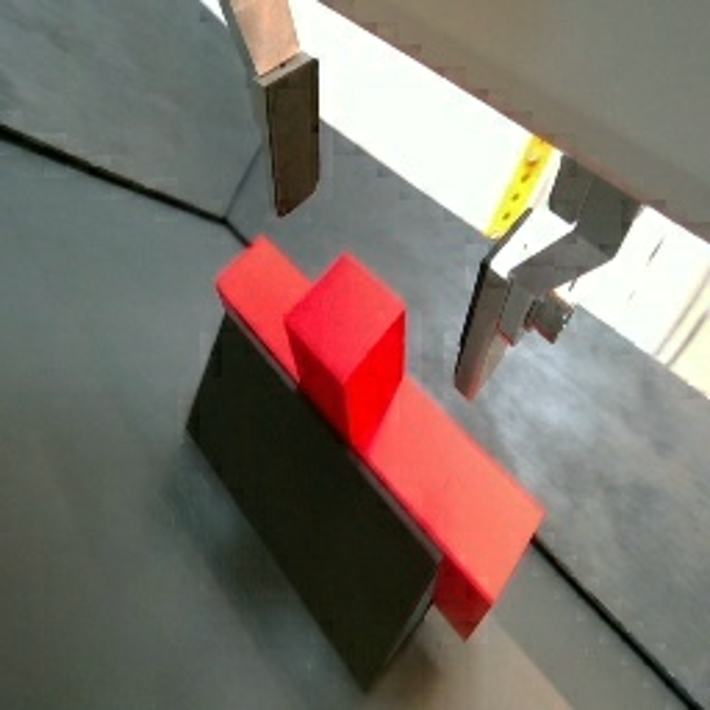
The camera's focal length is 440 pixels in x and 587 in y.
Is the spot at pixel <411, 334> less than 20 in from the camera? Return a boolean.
True

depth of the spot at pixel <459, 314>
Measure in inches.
Roughly 17.4 in.

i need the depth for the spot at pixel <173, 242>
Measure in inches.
The depth is 15.1 in.

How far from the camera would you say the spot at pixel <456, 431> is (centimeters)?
The camera is 16.2 cm from the spot at pixel <456, 431>.

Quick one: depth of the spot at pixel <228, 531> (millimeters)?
Roughly 173 mm.

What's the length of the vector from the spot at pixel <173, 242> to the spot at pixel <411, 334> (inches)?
approx 9.1 in

